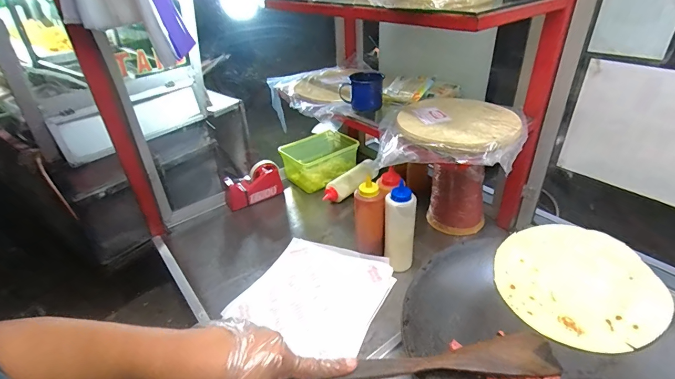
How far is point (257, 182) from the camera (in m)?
0.97
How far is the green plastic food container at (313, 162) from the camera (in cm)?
110.9
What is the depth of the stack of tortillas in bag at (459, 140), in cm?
68.5
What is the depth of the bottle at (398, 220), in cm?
72.7
